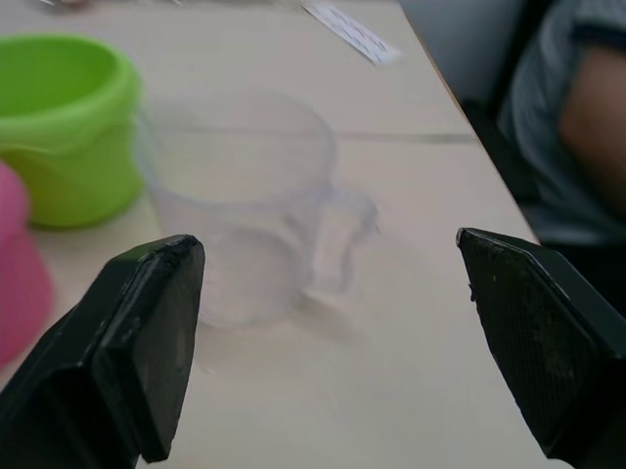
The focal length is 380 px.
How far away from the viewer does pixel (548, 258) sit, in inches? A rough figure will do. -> 3 inches.
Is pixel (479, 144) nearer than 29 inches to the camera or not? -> Yes.
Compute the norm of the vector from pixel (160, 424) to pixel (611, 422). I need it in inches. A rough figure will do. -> 3 inches.
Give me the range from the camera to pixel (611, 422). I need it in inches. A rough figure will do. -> 2 inches.
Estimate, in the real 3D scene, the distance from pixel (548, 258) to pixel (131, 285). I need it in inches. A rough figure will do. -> 3 inches.
